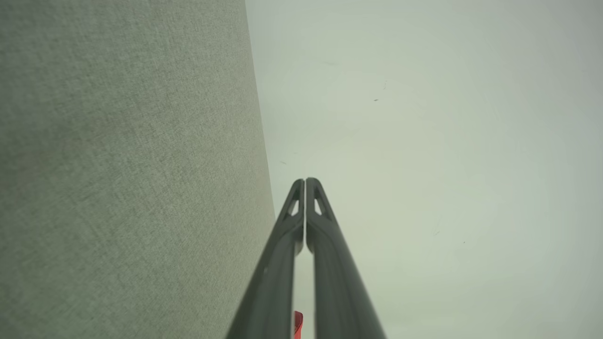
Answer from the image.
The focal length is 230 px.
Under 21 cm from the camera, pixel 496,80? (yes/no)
no

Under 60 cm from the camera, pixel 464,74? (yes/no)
yes

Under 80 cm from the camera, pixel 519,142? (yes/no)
yes

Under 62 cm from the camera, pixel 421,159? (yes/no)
yes

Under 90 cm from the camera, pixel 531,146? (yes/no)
yes

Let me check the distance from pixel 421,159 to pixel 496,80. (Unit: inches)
7.0 in

